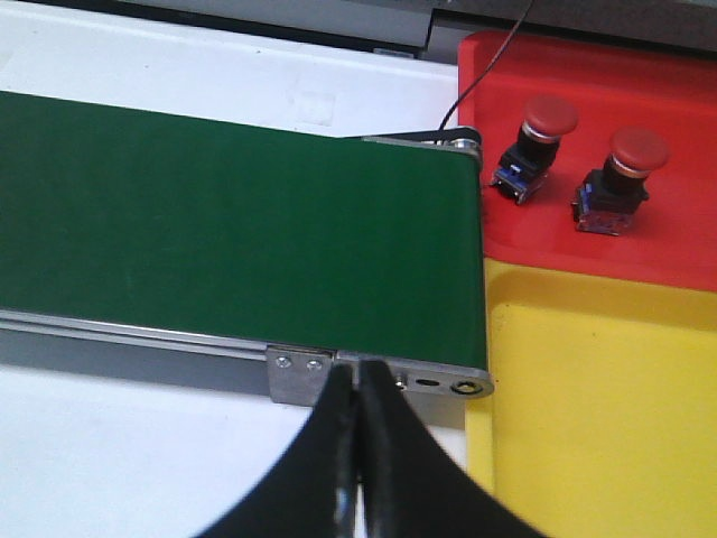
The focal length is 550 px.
Q1. Estimate the distance from the camera to the red tray seen at x=672, y=91. [millimetres] Reply in plain English.
A1. 510 millimetres.

Q2. For this image, determine the depth of the yellow tray seen at x=605, y=415. [millimetres] Reply in plain English.
A2. Its depth is about 333 millimetres.

Q3. please estimate depth for the point at x=123, y=401
[millimetres] Reply in plain English.
A3. I'd estimate 316 millimetres.

Q4. the depth at the point at x=621, y=228? [millimetres] Reply in plain English.
A4. Estimated at 406 millimetres.

Q5. Let me know the depth of the point at x=134, y=185. [millimetres] Reply in plain English.
A5. The camera is 317 millimetres from the point at x=134, y=185.

Q6. Range to the point at x=81, y=371? [millimetres] Reply in plain English.
A6. Close to 324 millimetres.

